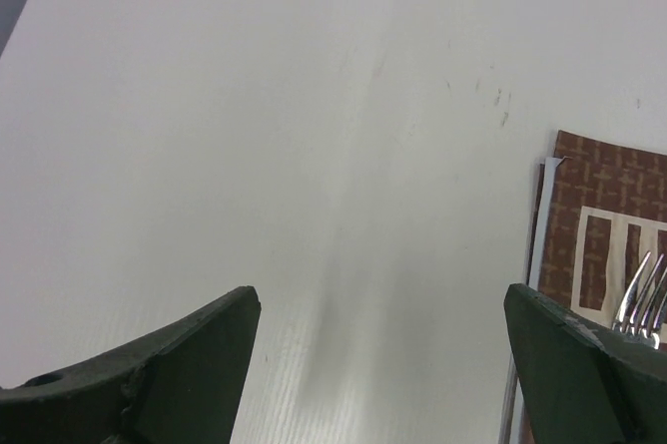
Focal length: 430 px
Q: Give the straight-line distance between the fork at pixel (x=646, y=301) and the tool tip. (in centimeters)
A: around 18.0 cm
